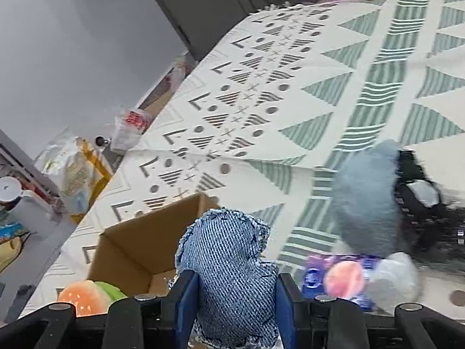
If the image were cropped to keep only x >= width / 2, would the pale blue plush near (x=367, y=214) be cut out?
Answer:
No.
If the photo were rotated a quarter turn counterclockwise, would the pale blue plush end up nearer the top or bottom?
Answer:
Top.
